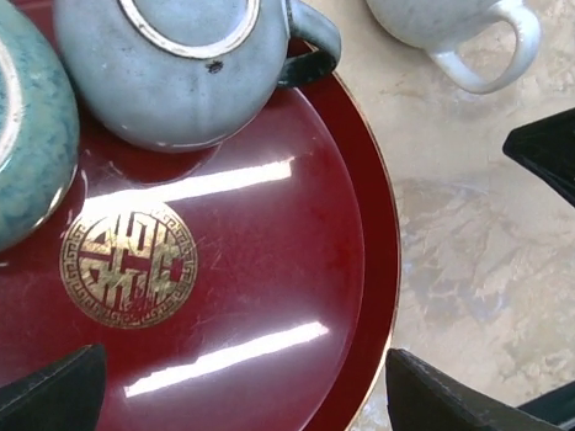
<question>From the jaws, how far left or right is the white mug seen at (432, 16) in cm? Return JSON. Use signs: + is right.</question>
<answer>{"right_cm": 10.0}</answer>
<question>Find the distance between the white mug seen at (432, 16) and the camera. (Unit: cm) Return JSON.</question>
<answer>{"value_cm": 26.3}</answer>
